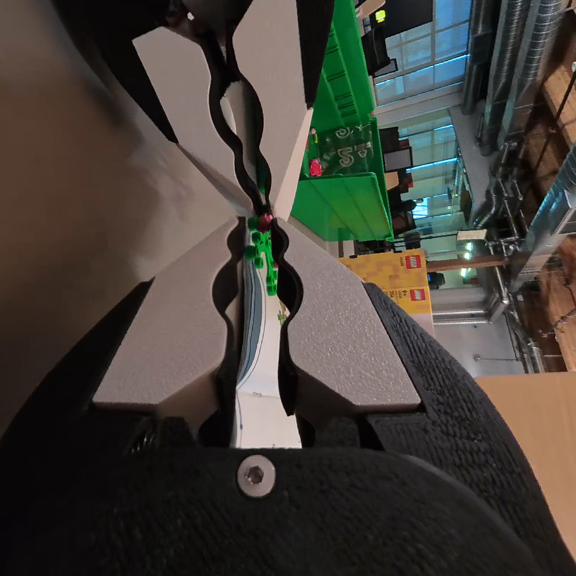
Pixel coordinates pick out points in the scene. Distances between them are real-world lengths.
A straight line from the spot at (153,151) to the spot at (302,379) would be 149 millimetres long.
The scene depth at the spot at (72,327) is 117 millimetres.
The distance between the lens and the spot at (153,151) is 162 millimetres.
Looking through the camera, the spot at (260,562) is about 47 millimetres away.
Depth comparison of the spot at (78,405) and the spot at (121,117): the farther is the spot at (121,117).
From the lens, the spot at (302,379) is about 73 millimetres away.
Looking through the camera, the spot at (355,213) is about 364 millimetres away.
